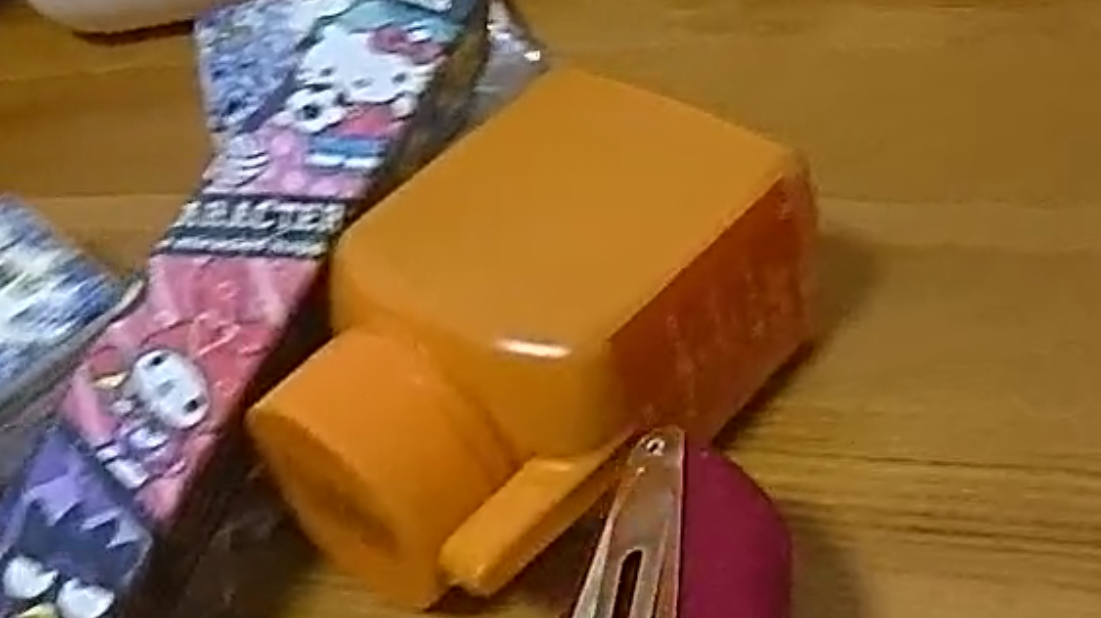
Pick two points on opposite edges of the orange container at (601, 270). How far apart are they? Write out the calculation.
True size ≈ 8.5 cm
Opposite edges: (294, 511), (773, 142)
Size in the image = √((773 - 294)² + (511 - 142)²) = 605 px
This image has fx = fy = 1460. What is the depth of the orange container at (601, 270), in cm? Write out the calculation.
Depth = focal length · true size / size in the image = 1460 · 8.5 / 605 = 20.5 cm
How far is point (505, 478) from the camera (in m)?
0.19
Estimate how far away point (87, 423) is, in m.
0.19
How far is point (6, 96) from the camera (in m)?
0.33
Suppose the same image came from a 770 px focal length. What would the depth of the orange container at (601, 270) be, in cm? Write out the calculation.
Depth = focal length · true size / size in the image = 770 · 8.5 / 605 = 10.8 cm
